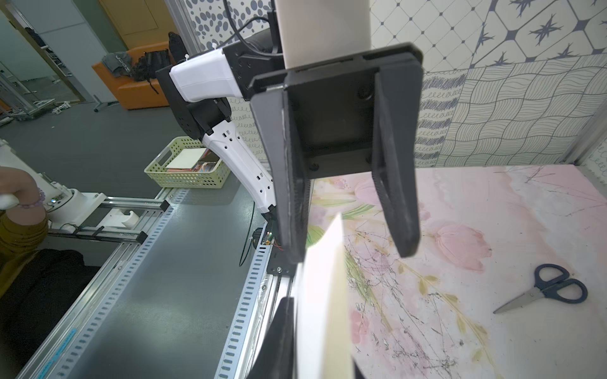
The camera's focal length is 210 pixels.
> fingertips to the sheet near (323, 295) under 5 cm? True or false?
true
